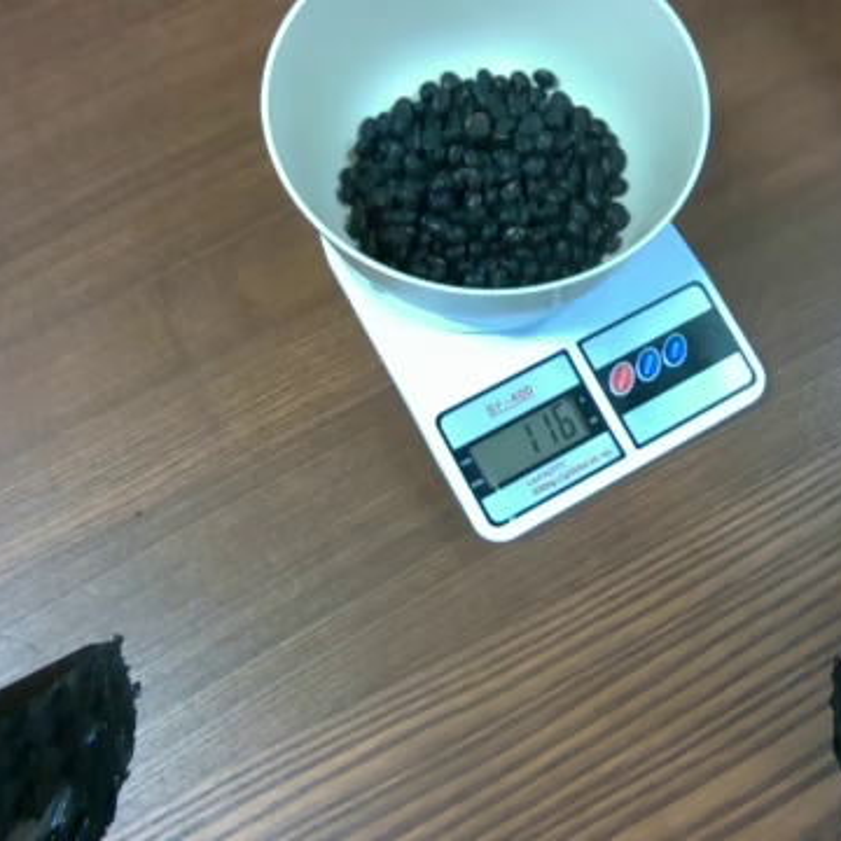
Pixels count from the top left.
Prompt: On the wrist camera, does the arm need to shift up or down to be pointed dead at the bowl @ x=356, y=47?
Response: up

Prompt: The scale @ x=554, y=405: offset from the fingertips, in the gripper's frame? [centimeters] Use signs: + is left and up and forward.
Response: [-2.3, -6.8, 23.4]

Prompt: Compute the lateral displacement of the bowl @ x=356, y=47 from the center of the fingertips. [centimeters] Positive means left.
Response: 6.2

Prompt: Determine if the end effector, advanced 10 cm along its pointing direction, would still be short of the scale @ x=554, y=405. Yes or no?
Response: Yes.

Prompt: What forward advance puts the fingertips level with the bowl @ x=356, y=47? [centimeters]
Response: 28.5

